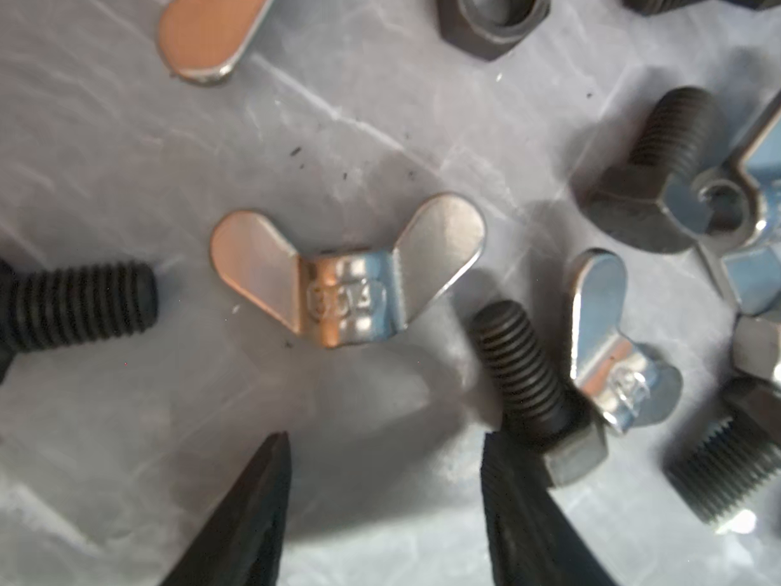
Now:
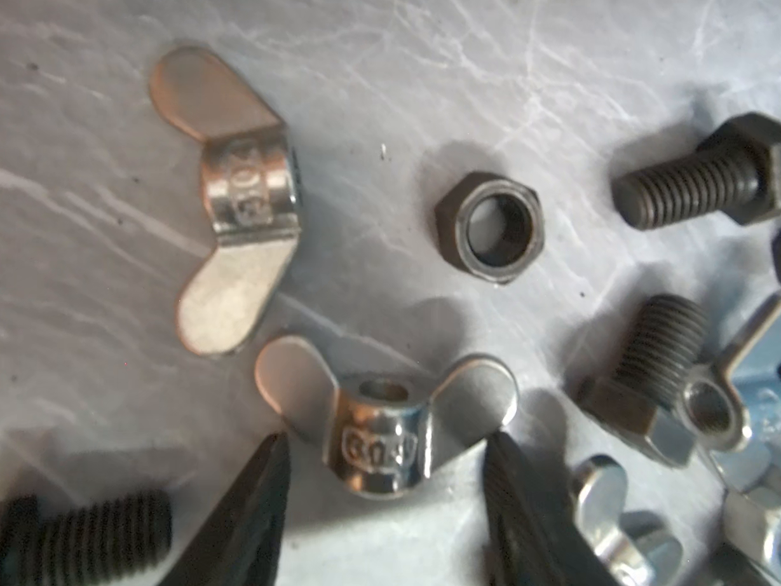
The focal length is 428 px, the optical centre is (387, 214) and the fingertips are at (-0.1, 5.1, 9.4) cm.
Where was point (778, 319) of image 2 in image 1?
out of view
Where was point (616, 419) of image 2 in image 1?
[625, 193]
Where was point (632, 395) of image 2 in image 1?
[643, 169]
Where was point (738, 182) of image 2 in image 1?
out of view
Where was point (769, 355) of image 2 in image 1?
out of view
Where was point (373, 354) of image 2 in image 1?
[370, 143]
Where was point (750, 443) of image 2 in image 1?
[764, 240]
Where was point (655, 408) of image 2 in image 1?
[668, 175]
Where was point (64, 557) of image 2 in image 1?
[42, 311]
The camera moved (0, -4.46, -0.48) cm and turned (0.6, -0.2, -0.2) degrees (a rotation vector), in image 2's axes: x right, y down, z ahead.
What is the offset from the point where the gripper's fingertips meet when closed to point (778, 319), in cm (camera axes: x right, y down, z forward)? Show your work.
In image 1: out of view, so can't triangulate
Depth ≈ 10.0 cm
Right of the camera ≈ 9.2 cm
Down from the camera ≈ 2.3 cm
From the fingertips = (right, down, depth) − fingertips = (9.2, 2.3, 10.0) − (-0.1, 5.1, 9.4) = (9.3, -2.8, 0.6) cm
Between the fingers? no
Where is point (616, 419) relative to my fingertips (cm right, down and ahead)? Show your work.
In image 1: (625, 193)
Lens distortion: small
Corrected for the turn = (625, 193) rotated by (-0.6, 0.2, 0.2) degrees = (627, 198)
Parallax in y = 198 − 419 = -221 px
Pixels from centre = 198 − 214 = -16 px
Depth = (focal length × move down − pixels from centre × move ahead) / parallax = (428 × (-4.46) − (-16) × (-0.48)) / (-221) = (-1908.88 − 7.68) / (-221) = -1916.56 / (-221) = 8.7 cm
Right of the camera ≈ 4.7 cm
Down from the camera ≈ 3.9 cm
From the fingertips = (right, down, depth) − fingertips = (4.7, 3.9, 8.7) − (-0.1, 5.1, 9.4) = (4.8, -1.2, -0.7) cm
Between the fingers? maybe
